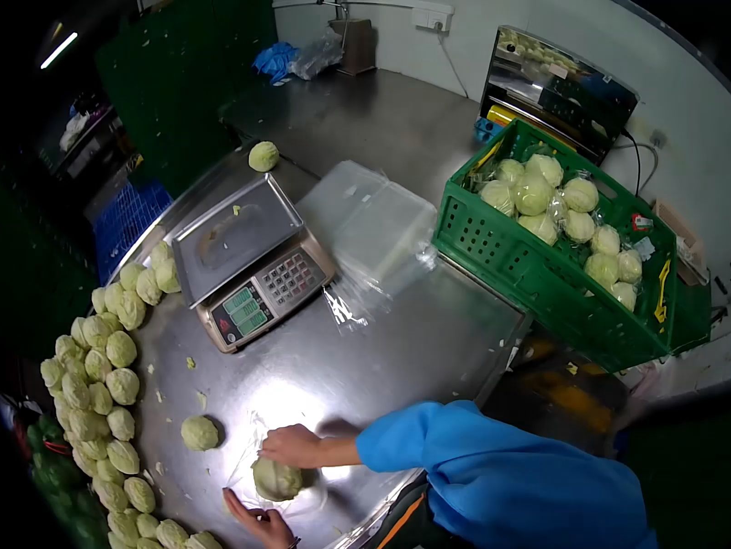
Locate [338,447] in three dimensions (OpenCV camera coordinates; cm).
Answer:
(-4.9, 25.9, 36.5)

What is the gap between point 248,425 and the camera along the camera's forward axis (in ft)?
1.763

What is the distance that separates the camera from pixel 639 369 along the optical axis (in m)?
0.970

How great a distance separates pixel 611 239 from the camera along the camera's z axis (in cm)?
57.0

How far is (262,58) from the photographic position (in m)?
1.298

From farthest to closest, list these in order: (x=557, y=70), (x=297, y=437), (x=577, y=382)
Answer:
(x=577, y=382) > (x=557, y=70) > (x=297, y=437)

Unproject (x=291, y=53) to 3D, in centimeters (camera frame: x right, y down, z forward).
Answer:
(-54.1, -140.2, 135.4)

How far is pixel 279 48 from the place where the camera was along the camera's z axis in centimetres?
131.2

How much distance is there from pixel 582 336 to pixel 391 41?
5.010ft

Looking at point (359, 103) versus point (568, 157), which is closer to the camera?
point (568, 157)

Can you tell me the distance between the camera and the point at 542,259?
1.496 ft

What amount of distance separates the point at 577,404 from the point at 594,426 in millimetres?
242

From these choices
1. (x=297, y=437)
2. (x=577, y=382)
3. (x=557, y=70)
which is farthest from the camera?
(x=577, y=382)

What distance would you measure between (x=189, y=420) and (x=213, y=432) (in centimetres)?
6.4

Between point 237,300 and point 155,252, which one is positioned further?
point 155,252

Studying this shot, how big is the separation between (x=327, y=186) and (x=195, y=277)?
44.0 centimetres

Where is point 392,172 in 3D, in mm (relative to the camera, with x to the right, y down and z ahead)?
(135, -535, 1407)

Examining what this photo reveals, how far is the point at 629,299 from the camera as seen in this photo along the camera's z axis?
47.0cm

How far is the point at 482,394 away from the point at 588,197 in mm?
577

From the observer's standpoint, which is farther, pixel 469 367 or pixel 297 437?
pixel 469 367

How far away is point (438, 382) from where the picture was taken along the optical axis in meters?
0.549

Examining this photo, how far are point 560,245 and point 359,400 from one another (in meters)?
0.676

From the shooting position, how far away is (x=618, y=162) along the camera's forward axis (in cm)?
61.3
